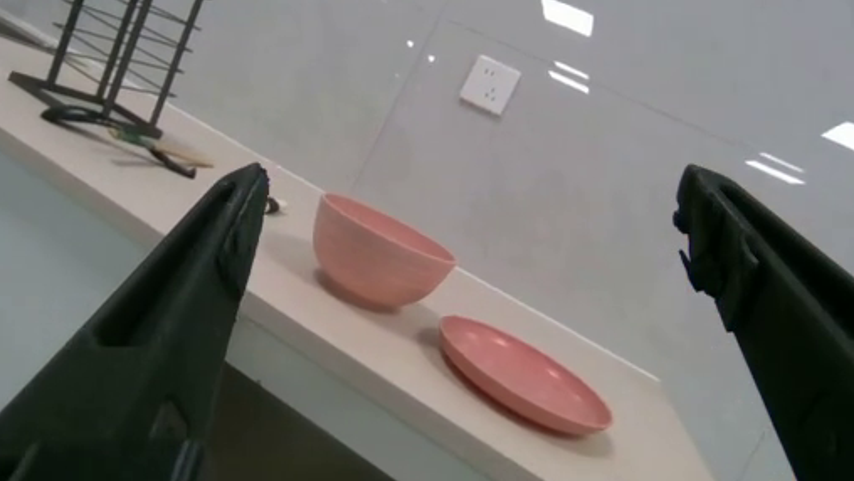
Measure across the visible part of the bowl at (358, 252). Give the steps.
Real span ≈ 12.1 cm
Endpoints: (313, 230), (432, 290)
Apparent span = √((432 − 313)² + (290 − 230)²) = 133 px
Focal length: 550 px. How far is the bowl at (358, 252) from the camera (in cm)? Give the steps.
Distance = focal length × real span ÷ apparent span = 550 × 12.1 ÷ 133 = 50.0 cm
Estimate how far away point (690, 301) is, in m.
0.870
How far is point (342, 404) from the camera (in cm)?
38.9
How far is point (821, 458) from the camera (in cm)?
7.7
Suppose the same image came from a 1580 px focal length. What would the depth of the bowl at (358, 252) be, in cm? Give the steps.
Distance = focal length × real span ÷ apparent span = 1580 × 12.1 ÷ 133 = 143.7 cm
